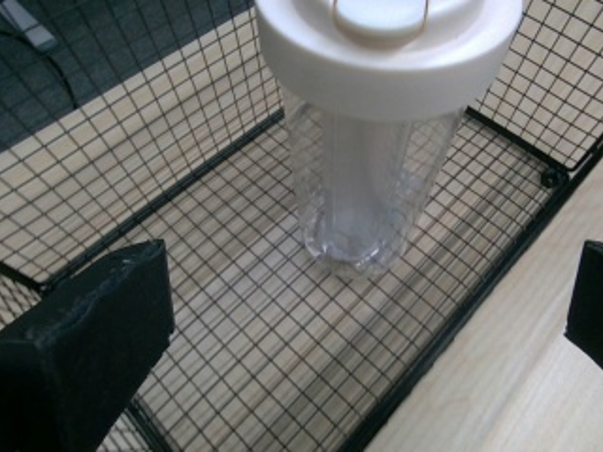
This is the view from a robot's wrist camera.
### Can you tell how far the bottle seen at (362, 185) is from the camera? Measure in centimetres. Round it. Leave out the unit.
16

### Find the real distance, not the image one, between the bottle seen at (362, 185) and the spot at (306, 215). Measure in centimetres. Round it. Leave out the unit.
6

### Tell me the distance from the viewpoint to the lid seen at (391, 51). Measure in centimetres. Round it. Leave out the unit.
11

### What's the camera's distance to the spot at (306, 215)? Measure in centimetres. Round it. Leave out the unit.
21

